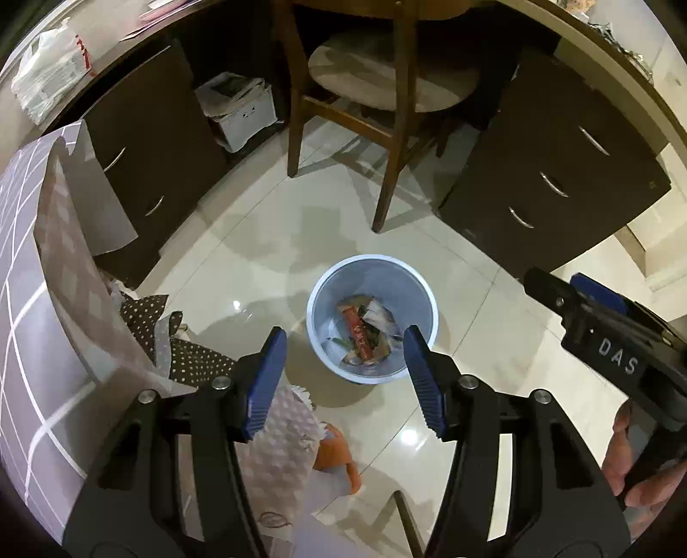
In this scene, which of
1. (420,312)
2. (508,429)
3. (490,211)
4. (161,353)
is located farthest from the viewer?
(490,211)

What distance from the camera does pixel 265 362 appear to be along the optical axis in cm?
8.9

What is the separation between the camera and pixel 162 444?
0.049 metres

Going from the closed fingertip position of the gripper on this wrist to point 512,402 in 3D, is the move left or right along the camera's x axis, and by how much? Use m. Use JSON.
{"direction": "right", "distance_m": 0.054}

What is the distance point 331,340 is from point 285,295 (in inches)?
7.46

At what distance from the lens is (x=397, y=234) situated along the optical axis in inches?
32.53

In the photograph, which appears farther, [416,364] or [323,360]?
[323,360]

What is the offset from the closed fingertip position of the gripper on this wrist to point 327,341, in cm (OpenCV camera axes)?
(-4.6, 16.5, 53.6)

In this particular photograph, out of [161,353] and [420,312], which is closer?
[161,353]

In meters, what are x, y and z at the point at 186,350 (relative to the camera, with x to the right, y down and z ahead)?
(-0.215, 0.117, 0.299)

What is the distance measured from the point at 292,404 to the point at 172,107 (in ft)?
2.511

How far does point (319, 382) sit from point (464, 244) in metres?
0.623

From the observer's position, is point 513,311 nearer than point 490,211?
No

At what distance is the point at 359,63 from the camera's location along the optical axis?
0.533m

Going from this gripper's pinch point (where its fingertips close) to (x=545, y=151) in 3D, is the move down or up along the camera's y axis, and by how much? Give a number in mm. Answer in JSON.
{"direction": "up", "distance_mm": 269}

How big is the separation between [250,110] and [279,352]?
95.0cm

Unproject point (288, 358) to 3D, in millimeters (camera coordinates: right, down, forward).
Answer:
(-158, 260, 690)

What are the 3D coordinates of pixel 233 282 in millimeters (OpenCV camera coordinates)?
(-342, 55, 762)

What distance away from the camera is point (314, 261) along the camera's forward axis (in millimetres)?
791

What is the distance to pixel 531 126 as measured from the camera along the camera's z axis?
1.243 feet

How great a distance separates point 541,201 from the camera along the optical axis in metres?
0.496

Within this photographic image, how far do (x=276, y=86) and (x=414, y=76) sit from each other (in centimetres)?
62.6

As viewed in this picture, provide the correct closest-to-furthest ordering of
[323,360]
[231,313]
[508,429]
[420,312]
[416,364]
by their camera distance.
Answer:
[508,429] < [416,364] < [323,360] < [420,312] < [231,313]

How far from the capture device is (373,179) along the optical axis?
35.53 inches

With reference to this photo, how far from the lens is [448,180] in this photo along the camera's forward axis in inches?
35.76

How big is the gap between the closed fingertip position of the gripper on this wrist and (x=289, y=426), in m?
0.286

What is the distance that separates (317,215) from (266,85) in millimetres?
527
